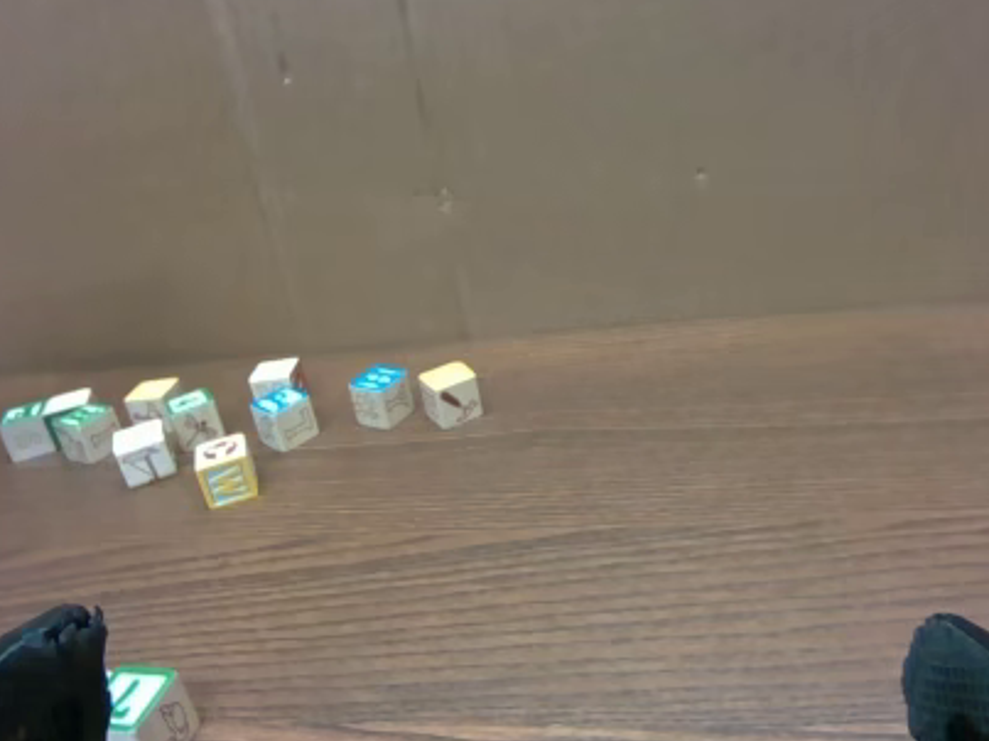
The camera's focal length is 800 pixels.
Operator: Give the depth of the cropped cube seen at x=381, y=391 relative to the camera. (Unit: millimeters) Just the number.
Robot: 528
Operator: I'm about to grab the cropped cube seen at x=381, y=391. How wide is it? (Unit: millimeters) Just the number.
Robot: 41
